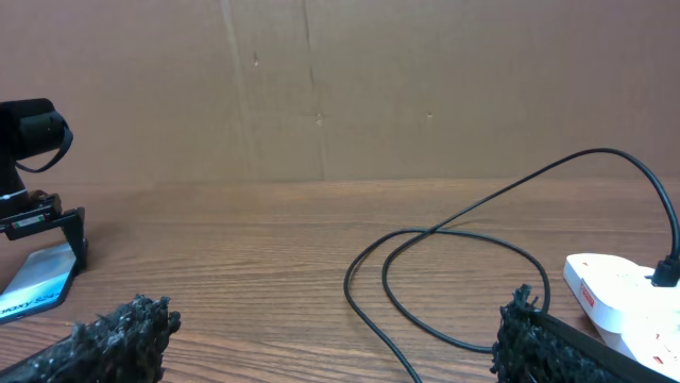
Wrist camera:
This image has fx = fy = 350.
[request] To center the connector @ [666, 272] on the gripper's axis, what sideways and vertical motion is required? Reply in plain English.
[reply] Go 24.6 centimeters right and 9.1 centimeters down.
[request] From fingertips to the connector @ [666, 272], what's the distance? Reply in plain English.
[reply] Around 29.6 centimeters to the connector @ [666, 272].
